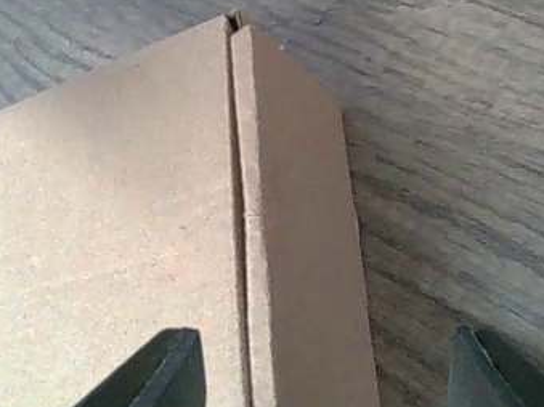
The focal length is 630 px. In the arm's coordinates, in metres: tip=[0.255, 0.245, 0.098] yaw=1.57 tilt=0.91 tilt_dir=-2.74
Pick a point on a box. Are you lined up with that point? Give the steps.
Box: at (167, 188)
Going straight down, the gripper lands at: (471, 375)
Offset right in the picture ≈ -0.054 m
Offset up in the picture ≈ 0.041 m
Picture right, in the arm's axes = (cos(yaw), sin(yaw)) = (cos(1.57), sin(1.57)) = (0.001, 1.000)
Picture up, in the arm's axes = (-sin(yaw), cos(yaw)) = (-1.000, 0.001)
Move = offset right × picture right + offset up × picture up = -0.054 × (0.001, 1.000) + 0.041 × (-1.000, 0.001) = (-0.041, -0.054) m
Target = tip + move = (0.255, 0.245) + (-0.041, -0.054) = (0.214, 0.191) m
Distance to move = √((-0.041)² + (-0.054)²) = 0.068 m
Lined up (within 0.02 m)? 0.068 ≥ 0.02, so no
